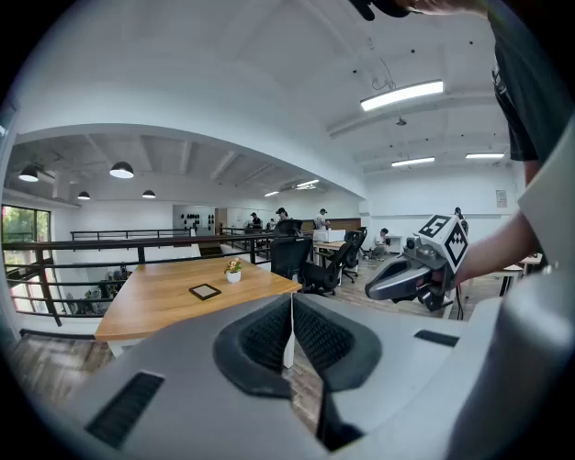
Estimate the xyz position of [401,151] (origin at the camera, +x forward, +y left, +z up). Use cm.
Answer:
(318.5, -352.7, 239.7)

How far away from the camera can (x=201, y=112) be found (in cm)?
120.9

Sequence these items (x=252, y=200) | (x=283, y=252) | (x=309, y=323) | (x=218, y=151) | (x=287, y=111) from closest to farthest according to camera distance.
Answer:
(x=309, y=323)
(x=283, y=252)
(x=287, y=111)
(x=218, y=151)
(x=252, y=200)

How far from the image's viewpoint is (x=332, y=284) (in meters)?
1.65

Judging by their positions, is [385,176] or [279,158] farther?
[385,176]

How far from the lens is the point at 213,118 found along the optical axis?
132.0 cm

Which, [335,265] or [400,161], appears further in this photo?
[400,161]

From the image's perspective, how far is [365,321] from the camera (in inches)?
2.25

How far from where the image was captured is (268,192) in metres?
5.79

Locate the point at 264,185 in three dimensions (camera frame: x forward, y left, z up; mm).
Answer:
(5826, 984, 1964)

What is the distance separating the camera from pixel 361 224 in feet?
16.47

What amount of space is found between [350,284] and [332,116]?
11.634 ft

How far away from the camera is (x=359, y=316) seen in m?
0.06

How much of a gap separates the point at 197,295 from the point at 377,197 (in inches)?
221.91

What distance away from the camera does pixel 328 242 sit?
8.826 feet

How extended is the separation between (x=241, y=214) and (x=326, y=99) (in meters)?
4.88

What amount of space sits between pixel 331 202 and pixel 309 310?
19.773 feet

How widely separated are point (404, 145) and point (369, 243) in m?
3.51

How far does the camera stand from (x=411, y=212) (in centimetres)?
369.9

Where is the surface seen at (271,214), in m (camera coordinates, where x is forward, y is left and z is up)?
(5.703, 0.669, 0.650)

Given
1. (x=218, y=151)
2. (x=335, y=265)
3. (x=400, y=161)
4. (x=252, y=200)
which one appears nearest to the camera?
(x=335, y=265)

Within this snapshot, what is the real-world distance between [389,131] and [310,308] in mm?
4319

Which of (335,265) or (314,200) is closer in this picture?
(335,265)
